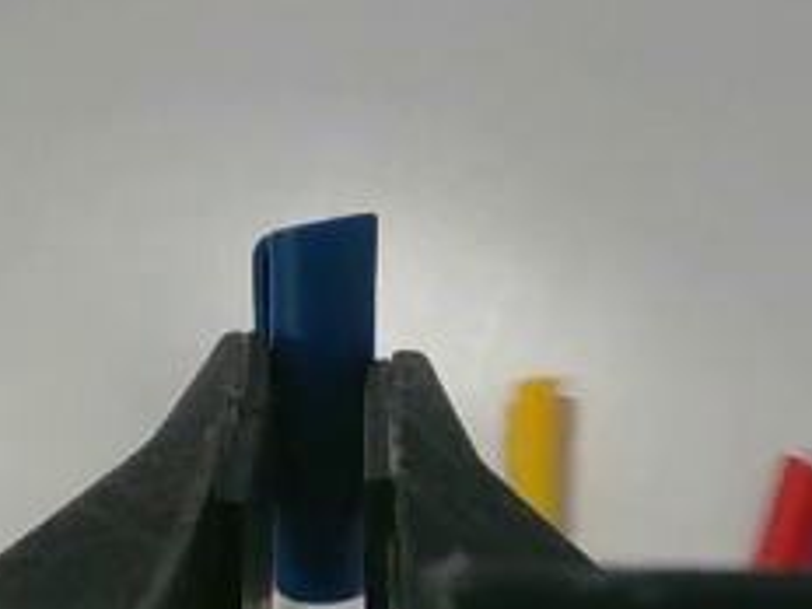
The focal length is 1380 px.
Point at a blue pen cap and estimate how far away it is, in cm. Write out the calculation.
Pixel: (316, 323)
Opposite edges: (315, 222), (315, 603)
Size in pixels = 603 - 222 = 381 px
True size ~ 3.9 cm
Depth = focal length * true size / size in pixels = 1380 * 3.9 / 381 = 14.1 cm
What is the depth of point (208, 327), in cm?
40.3
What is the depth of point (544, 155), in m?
0.380
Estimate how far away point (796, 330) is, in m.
0.330
